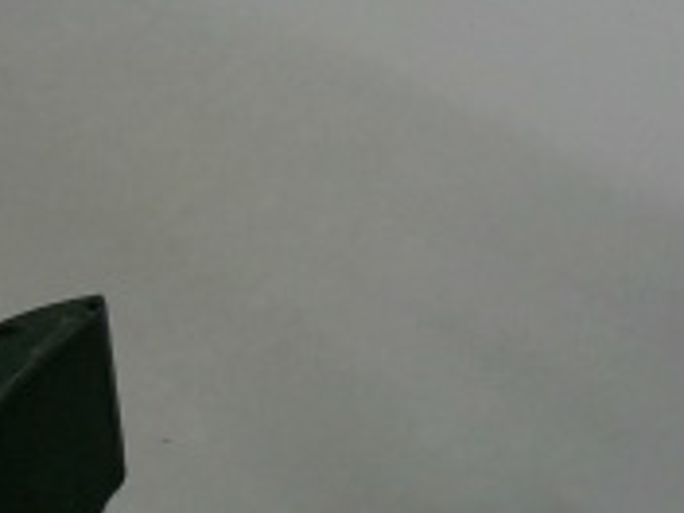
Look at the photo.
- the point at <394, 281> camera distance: 17.3 centimetres.
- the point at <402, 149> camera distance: 19.9 centimetres.
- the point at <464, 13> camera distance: 23.5 centimetres.
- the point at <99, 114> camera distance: 21.9 centimetres.
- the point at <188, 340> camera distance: 16.8 centimetres.
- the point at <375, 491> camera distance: 14.2 centimetres.
